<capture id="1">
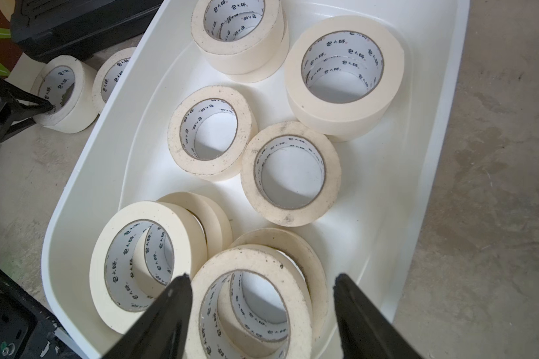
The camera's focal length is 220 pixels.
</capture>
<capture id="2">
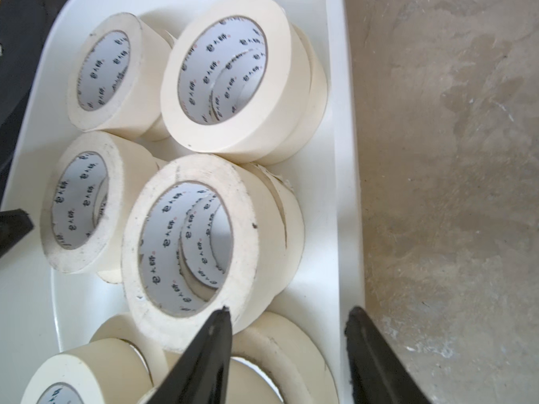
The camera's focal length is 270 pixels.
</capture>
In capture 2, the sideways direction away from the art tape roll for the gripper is right.
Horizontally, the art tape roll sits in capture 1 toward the right.
